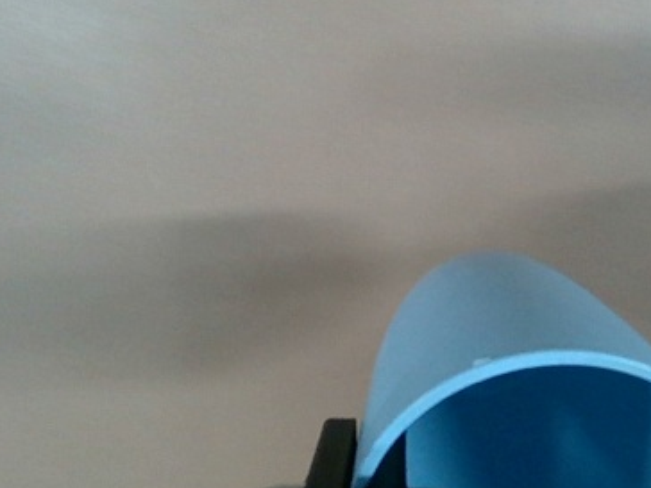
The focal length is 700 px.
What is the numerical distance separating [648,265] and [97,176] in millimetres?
267

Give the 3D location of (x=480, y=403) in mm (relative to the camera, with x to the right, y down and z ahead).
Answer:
(51, 52, 225)

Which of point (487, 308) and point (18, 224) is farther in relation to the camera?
point (18, 224)

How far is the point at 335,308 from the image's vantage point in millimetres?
342

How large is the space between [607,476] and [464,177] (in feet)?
0.58

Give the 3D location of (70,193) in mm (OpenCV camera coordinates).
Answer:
(-115, -23, 330)

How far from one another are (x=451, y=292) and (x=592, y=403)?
5.2cm

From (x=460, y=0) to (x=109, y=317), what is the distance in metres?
0.22

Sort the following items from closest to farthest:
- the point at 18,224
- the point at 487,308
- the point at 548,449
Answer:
the point at 487,308, the point at 548,449, the point at 18,224

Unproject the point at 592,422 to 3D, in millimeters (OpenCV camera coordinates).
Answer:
(74, 49, 185)

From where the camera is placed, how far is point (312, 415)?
0.36 m

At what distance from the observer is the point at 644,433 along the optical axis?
0.516 ft

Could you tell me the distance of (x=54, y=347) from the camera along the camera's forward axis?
353 mm

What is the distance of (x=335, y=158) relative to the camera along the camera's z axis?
321mm

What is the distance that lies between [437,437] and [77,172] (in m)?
0.21

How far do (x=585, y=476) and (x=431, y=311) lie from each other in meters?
0.06

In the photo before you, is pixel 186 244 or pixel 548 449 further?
pixel 186 244

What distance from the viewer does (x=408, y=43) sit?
30.4cm

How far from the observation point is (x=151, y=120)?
1.047 feet

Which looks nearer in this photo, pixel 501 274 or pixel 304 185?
pixel 501 274

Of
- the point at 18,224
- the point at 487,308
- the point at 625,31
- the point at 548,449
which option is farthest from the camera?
the point at 18,224

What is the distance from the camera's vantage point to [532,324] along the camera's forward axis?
0.418ft

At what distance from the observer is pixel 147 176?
0.33 metres
